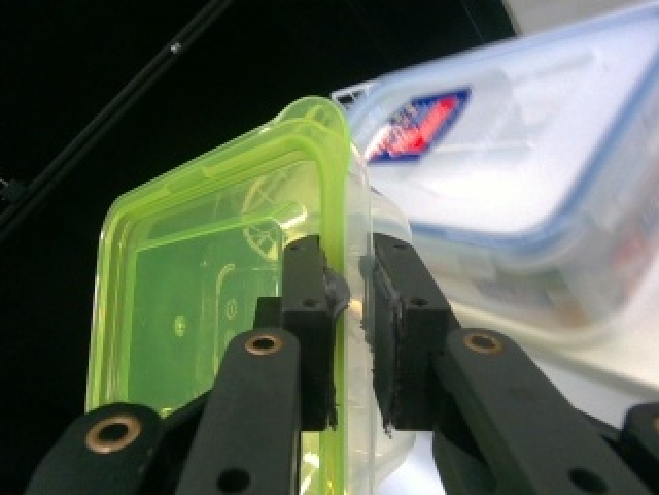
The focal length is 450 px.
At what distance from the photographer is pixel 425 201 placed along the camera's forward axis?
0.183 m

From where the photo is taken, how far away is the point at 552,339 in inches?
7.23

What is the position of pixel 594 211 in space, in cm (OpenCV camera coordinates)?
(8.1, -1.1, 14.1)

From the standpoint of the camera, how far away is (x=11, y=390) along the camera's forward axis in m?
1.009

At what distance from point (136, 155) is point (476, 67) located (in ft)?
3.412

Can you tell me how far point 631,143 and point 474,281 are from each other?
0.070 metres

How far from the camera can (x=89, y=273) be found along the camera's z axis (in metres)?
1.073

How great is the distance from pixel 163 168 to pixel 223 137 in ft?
0.605

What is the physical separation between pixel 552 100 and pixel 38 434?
4.251 feet

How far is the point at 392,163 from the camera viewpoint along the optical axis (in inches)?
8.58

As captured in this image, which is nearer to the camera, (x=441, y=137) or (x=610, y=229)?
(x=610, y=229)

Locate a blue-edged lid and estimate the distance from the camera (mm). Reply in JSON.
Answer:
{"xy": [550, 155], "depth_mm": 158}

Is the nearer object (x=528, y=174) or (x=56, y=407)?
(x=528, y=174)

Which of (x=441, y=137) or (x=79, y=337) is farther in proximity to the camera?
(x=79, y=337)

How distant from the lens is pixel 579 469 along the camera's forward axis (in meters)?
0.049

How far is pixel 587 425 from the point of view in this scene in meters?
0.055

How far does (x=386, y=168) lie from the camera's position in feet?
0.718

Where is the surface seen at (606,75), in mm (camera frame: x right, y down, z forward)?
(100, -62, 167)
